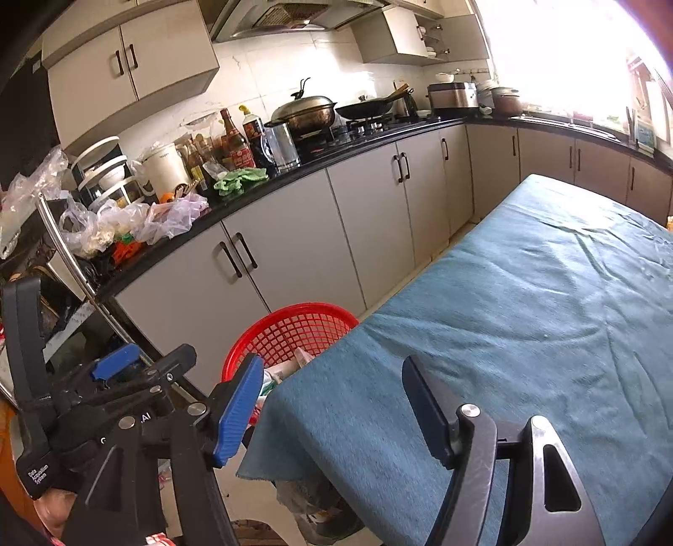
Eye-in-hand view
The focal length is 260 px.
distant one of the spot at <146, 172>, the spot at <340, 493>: the spot at <146, 172>
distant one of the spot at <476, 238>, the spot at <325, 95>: the spot at <325, 95>
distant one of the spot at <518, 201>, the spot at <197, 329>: the spot at <197, 329>
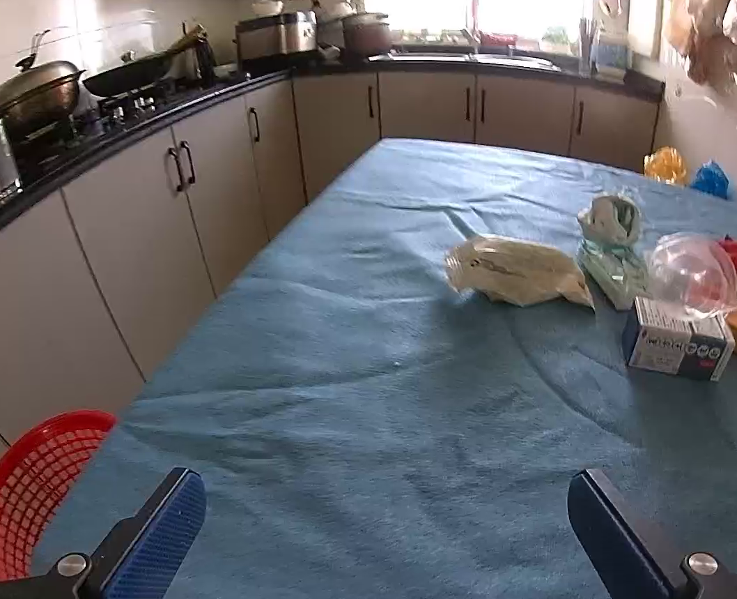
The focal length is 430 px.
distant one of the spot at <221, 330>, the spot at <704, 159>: the spot at <704, 159>
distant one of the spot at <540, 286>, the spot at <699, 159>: the spot at <699, 159>
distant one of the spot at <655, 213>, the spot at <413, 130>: the spot at <413, 130>
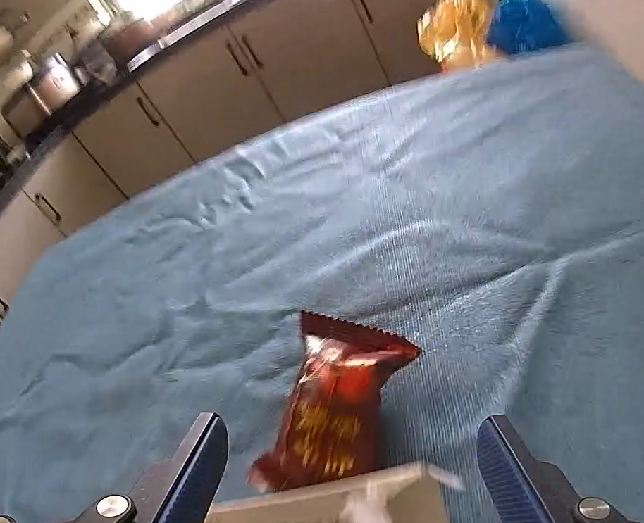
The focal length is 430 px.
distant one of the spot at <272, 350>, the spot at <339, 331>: the spot at <272, 350>
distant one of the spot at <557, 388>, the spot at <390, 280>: the spot at <390, 280>
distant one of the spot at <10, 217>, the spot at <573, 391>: the spot at <10, 217>
